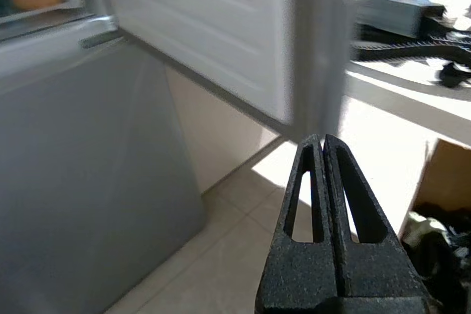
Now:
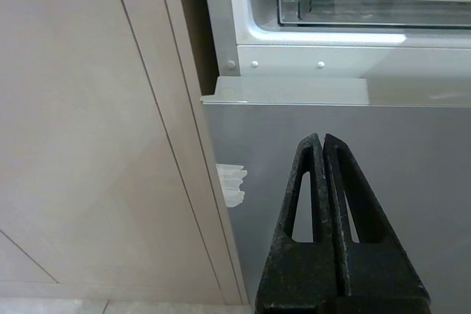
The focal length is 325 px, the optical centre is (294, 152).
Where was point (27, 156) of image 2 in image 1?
out of view
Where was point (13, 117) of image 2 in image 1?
out of view
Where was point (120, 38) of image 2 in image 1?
out of view
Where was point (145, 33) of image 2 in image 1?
out of view
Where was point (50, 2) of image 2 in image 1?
out of view
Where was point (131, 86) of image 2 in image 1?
out of view
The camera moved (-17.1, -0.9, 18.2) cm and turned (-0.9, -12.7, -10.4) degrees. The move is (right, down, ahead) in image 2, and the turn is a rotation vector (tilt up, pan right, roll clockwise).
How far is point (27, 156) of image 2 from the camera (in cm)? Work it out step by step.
Match in image 1: out of view, so can't triangulate
Depth ≈ 53.5 cm
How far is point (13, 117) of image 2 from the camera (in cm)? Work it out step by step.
Match in image 1: out of view, so can't triangulate
Depth ≈ 47.9 cm
